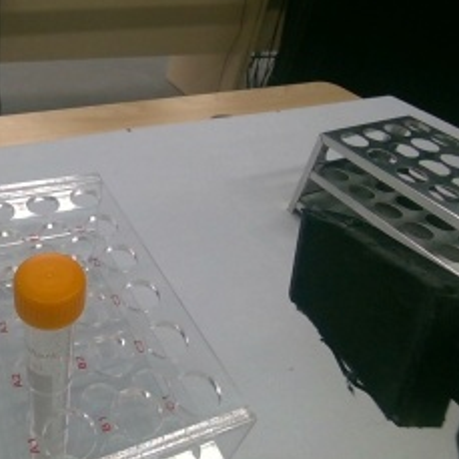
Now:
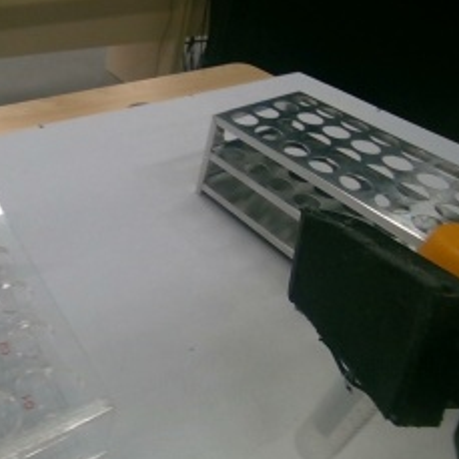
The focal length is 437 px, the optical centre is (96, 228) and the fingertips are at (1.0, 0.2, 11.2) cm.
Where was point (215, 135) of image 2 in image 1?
[319, 153]
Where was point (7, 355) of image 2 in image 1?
[142, 354]
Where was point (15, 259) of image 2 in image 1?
[137, 258]
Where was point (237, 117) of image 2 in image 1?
[345, 136]
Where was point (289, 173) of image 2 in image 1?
[399, 199]
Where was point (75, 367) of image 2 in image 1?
[211, 373]
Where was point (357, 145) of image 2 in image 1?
out of view
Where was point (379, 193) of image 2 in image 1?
out of view
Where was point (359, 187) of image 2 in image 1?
out of view
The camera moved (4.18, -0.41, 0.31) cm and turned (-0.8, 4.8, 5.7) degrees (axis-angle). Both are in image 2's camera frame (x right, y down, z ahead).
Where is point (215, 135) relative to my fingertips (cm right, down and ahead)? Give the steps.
Match in image 1: (319, 153)
Lens distortion: small
Corrected for the turn = (319, 153) rotated by (0.8, -4.8, -5.7) degrees = (267, 130)
Disparity in x = 267 - 215 = 52 px
Pixels from centre = 267 - 96 = 171 px
Depth = (focal length * move right - pixels from centre * move ahead) / disparity = (437 * 4.18 - 171 * 0.31) / 52 = (1826.66 - 53.01) / 52 = 1773.65 / 52 = 34.1 cm
Right of the camera = (x - centre x) * depth / focal length = (215 - 96) * 34.1 / 437 = 9.3 cm
Down from the camera = (y - centre y) * depth / focal length = (135 - 228) * 34.1 / 437 = -7.3 cm
Offset = (right, down, depth) - fingertips = (9.3, -7.3, 34.1) - (1.0, 0.2, 11.2) = (8.3, -7.5, 22.9) cm
If I closed now, would that point be between the fingertips? no
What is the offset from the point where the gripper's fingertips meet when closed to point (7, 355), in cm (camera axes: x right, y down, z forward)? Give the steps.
Match in image 1: (142, 354)
Lens distortion: small
Corrected for the turn = (142, 354) rotated by (0.8, -4.8, -5.7) degrees = (117, 343)
Disparity in x = 117 - 7 = 110 px
Pixels from centre = 117 - 96 = 21 px
Depth = (focal length * move right - pixels from centre * move ahead) / disparity = (437 * 4.18 - 21 * 0.31) / 110 = (1826.66 - 6.51) / 110 = 1820.15 / 110 = 16.5 cm
Right of the camera = (x - centre x) * depth / focal length = (7 - 96) * 16.5 / 437 = -3.4 cm
Down from the camera = (y - centre y) * depth / focal length = (355 - 228) * 16.5 / 437 = 4.8 cm
Offset = (right, down, depth) - fingertips = (-3.4, 4.8, 16.5) - (1.0, 0.2, 11.2) = (-4.4, 4.6, 5.3) cm
If I closed now, would that point be between the fingertips? no
